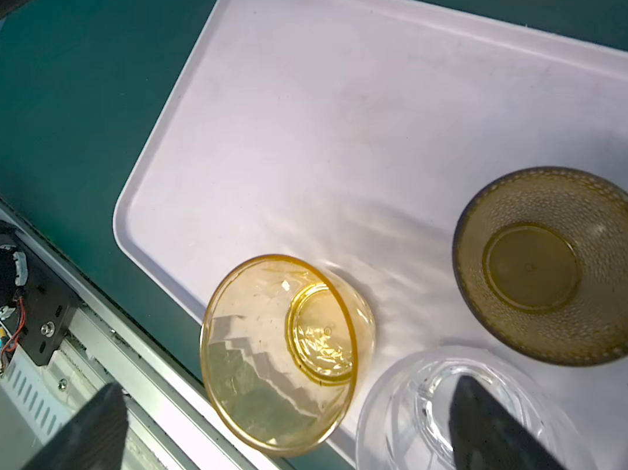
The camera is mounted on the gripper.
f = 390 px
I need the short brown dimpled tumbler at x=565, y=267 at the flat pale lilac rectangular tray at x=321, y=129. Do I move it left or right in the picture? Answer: left
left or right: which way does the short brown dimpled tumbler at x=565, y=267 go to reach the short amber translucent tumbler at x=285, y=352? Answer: left
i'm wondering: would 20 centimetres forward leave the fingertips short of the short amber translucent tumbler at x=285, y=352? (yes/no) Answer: No.
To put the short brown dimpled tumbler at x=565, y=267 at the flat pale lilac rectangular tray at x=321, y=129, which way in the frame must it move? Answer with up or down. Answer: up
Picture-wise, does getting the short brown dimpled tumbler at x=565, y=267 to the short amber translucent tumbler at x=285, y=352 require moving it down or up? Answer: down
